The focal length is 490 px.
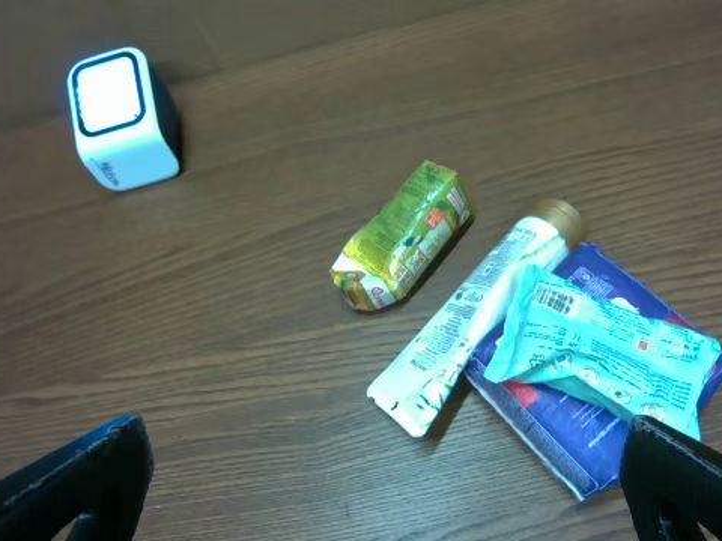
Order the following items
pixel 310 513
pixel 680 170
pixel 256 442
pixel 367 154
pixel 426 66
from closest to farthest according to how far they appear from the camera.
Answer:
1. pixel 310 513
2. pixel 256 442
3. pixel 680 170
4. pixel 367 154
5. pixel 426 66

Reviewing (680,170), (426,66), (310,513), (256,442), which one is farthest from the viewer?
(426,66)

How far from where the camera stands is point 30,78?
612mm

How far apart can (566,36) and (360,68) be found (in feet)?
0.764

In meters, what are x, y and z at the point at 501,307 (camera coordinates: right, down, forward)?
(0.099, 0.026, 0.340)

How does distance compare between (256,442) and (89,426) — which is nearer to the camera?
(256,442)

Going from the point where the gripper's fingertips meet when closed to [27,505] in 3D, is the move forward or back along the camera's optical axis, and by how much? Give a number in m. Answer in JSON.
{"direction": "back", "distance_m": 0.028}

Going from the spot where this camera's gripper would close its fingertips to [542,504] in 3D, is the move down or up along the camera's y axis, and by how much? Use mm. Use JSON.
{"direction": "down", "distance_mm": 123}

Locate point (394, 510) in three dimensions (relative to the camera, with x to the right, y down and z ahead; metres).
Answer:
(0.024, 0.168, 0.340)

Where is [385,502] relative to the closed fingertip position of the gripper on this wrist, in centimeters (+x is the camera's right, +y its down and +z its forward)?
(1.4, 13.0, 24.9)

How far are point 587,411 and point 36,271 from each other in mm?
537

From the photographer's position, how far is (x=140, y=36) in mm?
578

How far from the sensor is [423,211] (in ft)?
1.284

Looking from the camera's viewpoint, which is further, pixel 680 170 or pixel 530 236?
pixel 680 170

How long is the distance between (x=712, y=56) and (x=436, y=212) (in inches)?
13.59

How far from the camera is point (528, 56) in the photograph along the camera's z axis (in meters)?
0.523

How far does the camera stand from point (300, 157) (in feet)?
1.708

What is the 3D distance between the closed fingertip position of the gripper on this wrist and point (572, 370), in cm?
22.6

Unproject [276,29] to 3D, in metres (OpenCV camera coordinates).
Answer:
(-0.101, -0.289, 0.584)

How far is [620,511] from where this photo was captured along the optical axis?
1.014 feet

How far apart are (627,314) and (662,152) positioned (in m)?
0.222

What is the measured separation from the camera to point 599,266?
1.092 feet

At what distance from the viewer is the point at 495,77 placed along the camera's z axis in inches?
20.35

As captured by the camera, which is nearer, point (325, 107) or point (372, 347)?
point (372, 347)

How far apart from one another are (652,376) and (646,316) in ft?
0.162

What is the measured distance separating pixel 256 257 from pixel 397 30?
33.5 centimetres

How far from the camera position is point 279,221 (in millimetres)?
485
